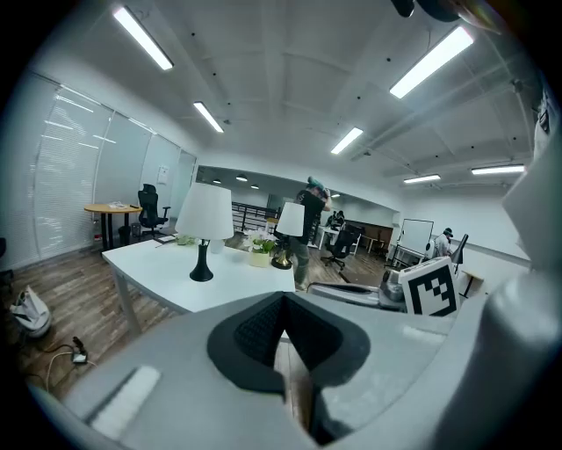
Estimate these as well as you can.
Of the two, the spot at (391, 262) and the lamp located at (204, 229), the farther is the spot at (391, 262).
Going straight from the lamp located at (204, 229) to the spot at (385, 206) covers 5.55 m.
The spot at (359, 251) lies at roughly 5.15 m from the camera.
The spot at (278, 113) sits 2.82 m from the camera.
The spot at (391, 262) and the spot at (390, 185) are 2.82 m apart.
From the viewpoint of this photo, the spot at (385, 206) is 4.12 m away.
